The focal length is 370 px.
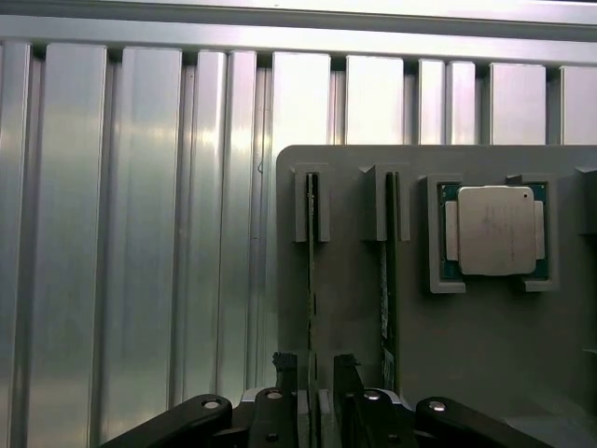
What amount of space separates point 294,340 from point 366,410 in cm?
9.2

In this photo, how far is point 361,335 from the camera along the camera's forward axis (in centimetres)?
18.3

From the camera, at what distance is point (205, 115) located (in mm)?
195

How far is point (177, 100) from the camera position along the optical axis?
19.4 cm

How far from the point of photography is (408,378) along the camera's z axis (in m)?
0.184

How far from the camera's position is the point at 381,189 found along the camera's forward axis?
0.544ft

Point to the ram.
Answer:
(312,266)

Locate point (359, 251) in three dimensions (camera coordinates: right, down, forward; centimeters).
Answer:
(3.1, 1.2, 18.5)

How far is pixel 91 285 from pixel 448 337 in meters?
0.184

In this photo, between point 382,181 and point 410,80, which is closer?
point 382,181

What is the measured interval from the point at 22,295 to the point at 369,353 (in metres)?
0.180

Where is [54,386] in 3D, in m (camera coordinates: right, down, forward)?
(-0.125, 0.081, 0.186)

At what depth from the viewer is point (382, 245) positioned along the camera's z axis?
0.176 m

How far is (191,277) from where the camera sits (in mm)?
192

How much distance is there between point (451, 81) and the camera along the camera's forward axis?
20.0 centimetres

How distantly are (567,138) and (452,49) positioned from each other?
0.260 feet
